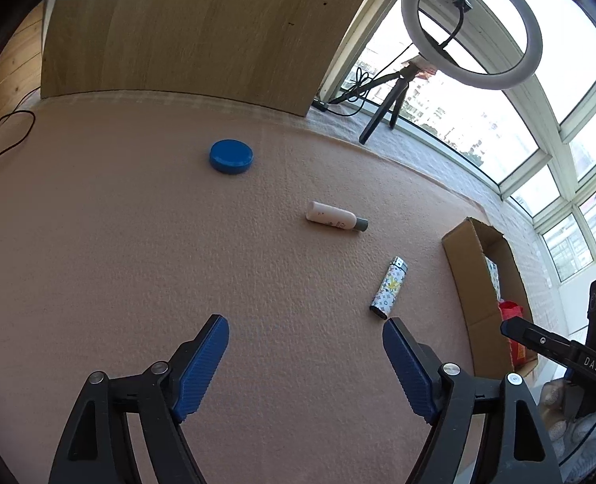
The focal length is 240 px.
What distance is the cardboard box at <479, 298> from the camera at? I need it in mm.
around 262 mm
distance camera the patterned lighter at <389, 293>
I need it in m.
around 0.237 m
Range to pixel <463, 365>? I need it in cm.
around 23.7 cm
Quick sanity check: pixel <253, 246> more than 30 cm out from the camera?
nope
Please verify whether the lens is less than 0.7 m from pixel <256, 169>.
yep
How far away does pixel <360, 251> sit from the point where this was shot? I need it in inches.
around 10.5 in
